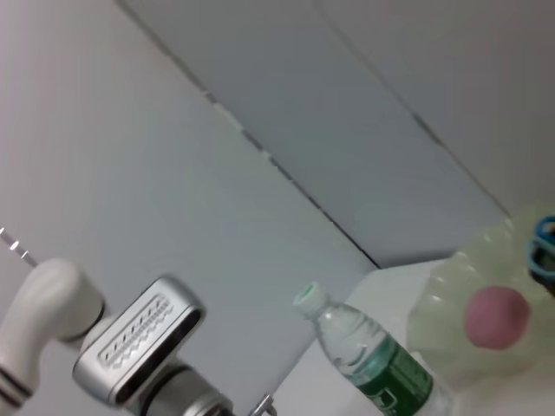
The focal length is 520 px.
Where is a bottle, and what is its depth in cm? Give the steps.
Position in the image: (373, 365)
Edges: (340, 372), (383, 328)
Apparent size = √((383 − 340)² + (372 − 328)²) = 62 px
Real size ≈ 5.8 cm
Distance = focal length × real size ÷ apparent size = 520 × 5.8 ÷ 62 = 48.6 cm
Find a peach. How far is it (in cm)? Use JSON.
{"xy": [496, 316], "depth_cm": 48.9}
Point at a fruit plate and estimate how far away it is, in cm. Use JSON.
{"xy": [451, 295], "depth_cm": 59.4}
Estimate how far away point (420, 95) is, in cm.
57.1
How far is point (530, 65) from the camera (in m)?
0.452
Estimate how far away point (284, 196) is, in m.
0.967
